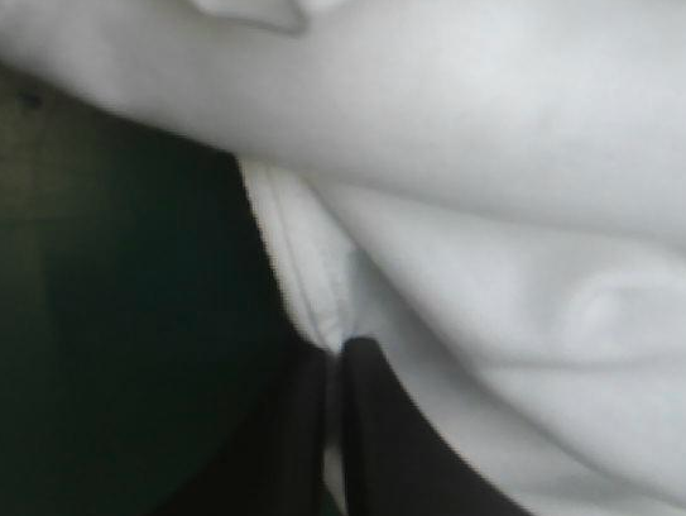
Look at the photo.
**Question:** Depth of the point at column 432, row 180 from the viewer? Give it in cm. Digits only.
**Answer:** 9.7

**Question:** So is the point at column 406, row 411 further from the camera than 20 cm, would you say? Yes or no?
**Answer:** no

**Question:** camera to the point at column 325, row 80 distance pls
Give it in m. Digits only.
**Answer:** 0.088

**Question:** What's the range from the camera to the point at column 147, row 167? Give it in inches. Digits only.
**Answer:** 4.0

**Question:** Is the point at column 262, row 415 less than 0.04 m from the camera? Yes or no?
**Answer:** no

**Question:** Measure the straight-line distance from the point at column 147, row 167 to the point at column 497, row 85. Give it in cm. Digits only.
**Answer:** 5.7

